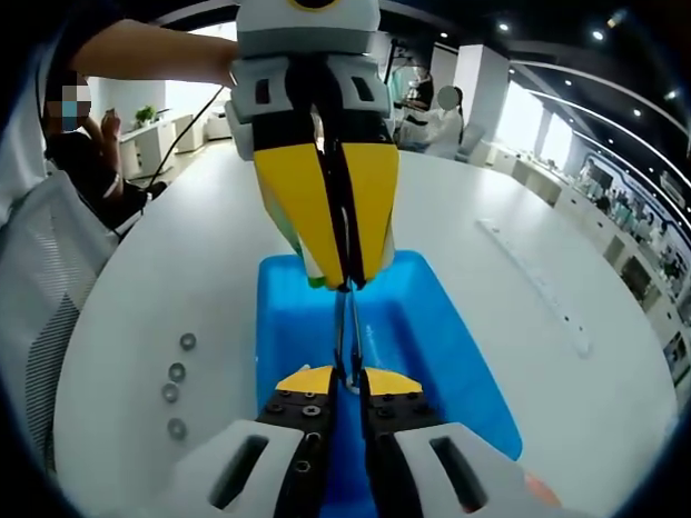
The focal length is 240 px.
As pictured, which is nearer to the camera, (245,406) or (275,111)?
(275,111)

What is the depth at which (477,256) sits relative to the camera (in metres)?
0.280

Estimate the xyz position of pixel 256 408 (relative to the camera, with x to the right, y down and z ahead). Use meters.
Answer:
(-0.057, 0.095, 0.120)

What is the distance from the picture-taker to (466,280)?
23.9 centimetres

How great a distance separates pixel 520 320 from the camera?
19.8cm

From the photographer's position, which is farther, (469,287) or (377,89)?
(469,287)

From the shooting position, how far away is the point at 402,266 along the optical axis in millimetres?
180

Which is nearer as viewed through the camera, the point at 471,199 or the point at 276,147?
the point at 276,147

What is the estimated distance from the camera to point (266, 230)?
10.58 inches

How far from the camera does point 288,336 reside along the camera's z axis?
0.544 feet

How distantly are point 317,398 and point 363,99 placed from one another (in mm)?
124

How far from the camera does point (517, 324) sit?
0.637ft

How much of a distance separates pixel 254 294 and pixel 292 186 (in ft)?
0.491

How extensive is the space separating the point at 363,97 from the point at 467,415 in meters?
0.182

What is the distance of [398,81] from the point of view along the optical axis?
136.6 cm

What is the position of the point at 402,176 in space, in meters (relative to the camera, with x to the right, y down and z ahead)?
(0.123, -0.181, 0.480)

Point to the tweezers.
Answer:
(346,325)

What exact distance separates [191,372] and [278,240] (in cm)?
16.8
